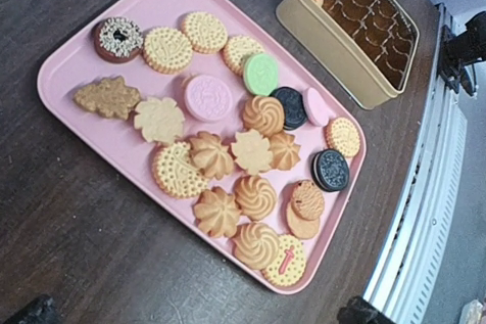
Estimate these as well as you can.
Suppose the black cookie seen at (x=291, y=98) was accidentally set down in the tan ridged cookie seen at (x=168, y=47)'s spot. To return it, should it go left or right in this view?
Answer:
right
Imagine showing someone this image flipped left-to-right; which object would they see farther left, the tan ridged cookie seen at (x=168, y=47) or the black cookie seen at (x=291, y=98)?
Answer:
the black cookie
